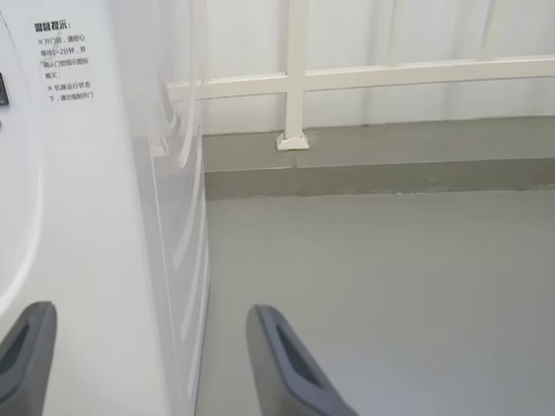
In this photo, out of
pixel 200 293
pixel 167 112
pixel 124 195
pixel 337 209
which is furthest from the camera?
pixel 337 209

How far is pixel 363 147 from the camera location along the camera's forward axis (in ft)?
3.787

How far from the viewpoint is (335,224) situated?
1.002 m

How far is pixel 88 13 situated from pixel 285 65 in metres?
0.857

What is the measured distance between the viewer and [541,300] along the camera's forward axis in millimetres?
817

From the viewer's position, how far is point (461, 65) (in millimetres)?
1103

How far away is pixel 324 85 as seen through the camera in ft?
3.539

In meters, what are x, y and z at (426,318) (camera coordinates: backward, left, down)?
(-0.776, -0.209, 0.161)

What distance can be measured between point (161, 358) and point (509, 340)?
53.2 cm

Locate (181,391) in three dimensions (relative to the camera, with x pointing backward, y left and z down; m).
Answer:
(-0.456, 0.090, 0.180)

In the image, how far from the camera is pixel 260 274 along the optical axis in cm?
85.5

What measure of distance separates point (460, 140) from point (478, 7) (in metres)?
0.262

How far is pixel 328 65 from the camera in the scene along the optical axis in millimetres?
1117

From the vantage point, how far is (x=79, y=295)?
347mm

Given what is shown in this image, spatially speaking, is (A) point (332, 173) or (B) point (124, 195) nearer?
(B) point (124, 195)

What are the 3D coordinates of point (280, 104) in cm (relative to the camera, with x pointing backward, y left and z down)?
(-116.2, -0.3, -23.6)

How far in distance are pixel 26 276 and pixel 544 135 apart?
1.138 meters

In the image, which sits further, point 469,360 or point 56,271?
point 469,360

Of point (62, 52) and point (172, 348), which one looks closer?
point (62, 52)

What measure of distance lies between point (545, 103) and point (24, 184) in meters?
1.229

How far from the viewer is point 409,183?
3.601ft

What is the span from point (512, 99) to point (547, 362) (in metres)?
0.720

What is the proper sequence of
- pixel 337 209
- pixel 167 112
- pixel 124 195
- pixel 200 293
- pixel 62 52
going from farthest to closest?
pixel 337 209 > pixel 200 293 > pixel 167 112 > pixel 124 195 > pixel 62 52
